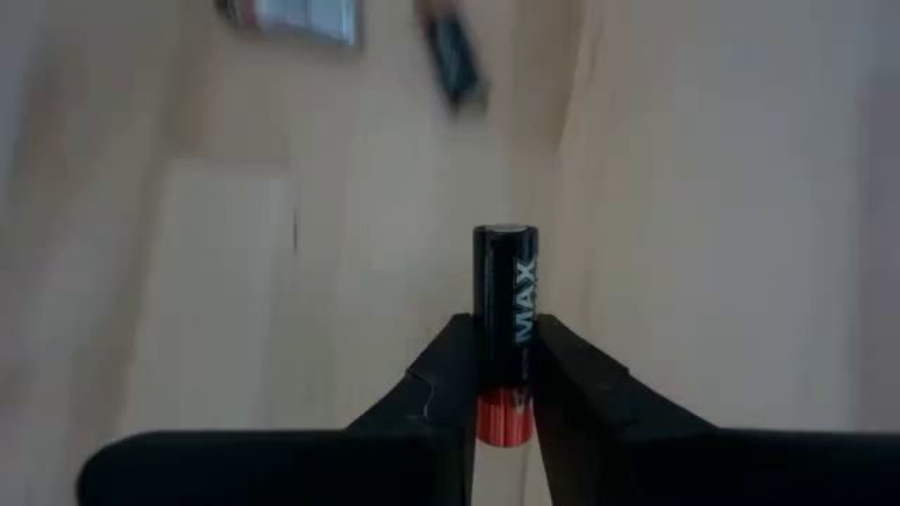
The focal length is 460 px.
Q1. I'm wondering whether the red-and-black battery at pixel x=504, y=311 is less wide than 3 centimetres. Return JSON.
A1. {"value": true}

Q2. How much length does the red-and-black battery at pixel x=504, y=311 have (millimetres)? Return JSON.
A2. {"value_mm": 44}

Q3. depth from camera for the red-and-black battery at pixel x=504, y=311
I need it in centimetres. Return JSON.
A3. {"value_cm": 9.1}

